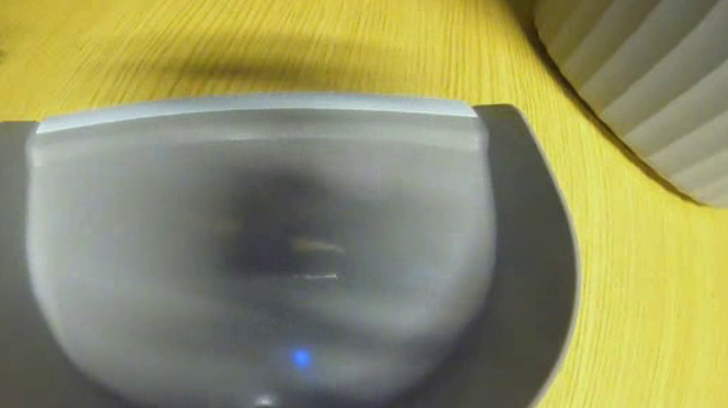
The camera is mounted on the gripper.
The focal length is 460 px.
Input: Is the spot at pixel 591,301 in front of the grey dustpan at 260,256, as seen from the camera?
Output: No.
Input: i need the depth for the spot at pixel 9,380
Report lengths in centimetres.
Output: 9
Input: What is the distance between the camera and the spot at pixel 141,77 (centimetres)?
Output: 19
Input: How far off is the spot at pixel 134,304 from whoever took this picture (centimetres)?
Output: 13
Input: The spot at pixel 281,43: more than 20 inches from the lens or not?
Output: No.
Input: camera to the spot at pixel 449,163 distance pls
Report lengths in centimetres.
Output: 18
